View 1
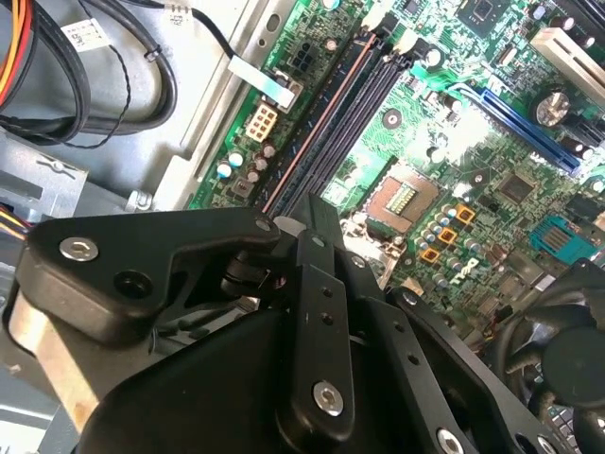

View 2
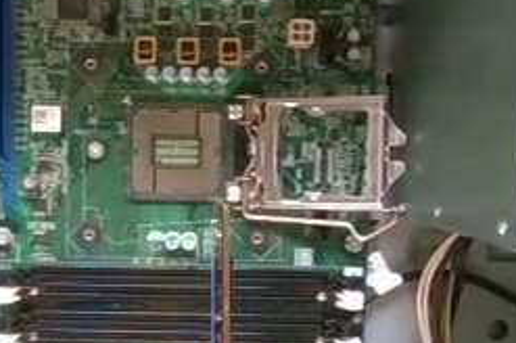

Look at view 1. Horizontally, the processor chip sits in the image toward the right.
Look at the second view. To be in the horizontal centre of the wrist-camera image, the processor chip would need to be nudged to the right.
